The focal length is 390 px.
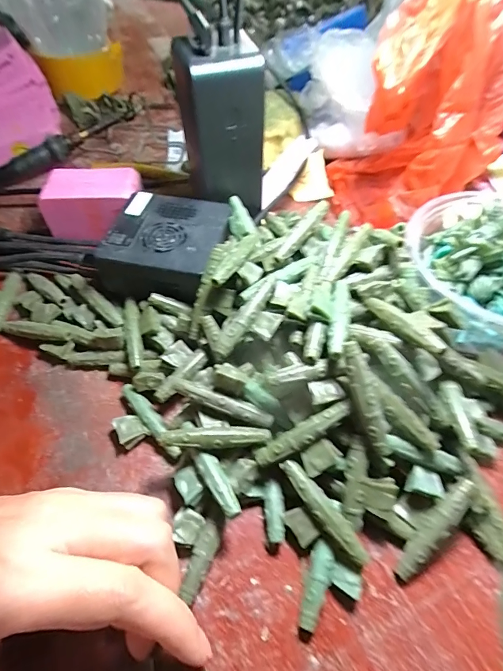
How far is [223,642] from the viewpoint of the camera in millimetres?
175

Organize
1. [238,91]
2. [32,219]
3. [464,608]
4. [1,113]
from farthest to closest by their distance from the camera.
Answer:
[1,113]
[32,219]
[238,91]
[464,608]

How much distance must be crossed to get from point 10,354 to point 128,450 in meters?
0.11

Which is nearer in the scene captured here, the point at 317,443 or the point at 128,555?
the point at 128,555

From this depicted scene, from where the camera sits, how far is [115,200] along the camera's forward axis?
0.936 feet

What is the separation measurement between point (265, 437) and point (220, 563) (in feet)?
0.21

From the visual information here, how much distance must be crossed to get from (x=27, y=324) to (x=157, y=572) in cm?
18.1

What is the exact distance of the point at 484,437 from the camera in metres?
0.22

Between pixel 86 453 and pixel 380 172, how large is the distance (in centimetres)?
30.6

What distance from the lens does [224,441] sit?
19.9 centimetres

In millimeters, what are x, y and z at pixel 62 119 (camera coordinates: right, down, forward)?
(-204, -233, 421)

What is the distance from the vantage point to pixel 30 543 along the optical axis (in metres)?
0.14

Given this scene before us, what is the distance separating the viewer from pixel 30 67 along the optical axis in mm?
355

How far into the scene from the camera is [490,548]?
191 millimetres

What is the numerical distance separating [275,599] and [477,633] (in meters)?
0.09

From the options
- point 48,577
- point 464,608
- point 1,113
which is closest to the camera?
point 48,577

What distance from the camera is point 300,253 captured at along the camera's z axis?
24.7cm

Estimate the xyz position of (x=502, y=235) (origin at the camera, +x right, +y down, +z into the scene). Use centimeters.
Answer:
(14.5, -5.8, 22.6)

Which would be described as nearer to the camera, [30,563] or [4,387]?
[30,563]

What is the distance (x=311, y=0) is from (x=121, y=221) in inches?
23.06

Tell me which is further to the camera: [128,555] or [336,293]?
[336,293]

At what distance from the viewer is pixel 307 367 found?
0.659ft

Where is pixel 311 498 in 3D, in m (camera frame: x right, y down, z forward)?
(0.029, 0.079, 0.189)
